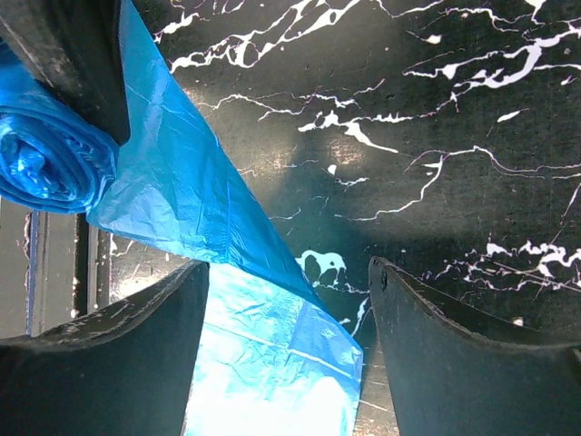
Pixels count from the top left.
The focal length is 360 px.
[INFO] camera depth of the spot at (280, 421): 8.7 inches
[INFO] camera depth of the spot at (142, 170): 4.5 inches
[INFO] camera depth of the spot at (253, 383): 9.0 inches
